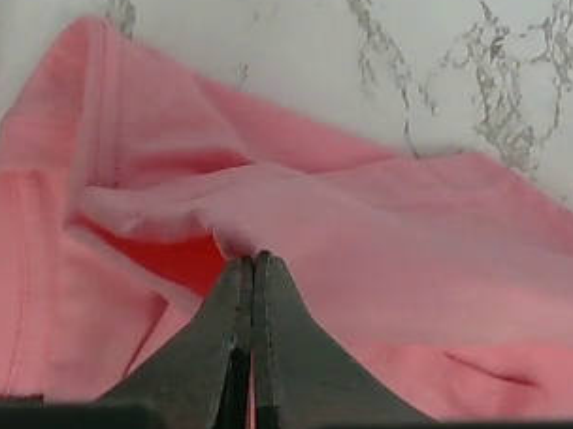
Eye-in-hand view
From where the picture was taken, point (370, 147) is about 0.28m away.
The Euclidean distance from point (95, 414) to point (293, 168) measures 0.23m.
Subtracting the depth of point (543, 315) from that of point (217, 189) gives -0.06m.
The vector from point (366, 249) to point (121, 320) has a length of 0.09m.
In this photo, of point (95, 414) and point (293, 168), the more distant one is point (293, 168).
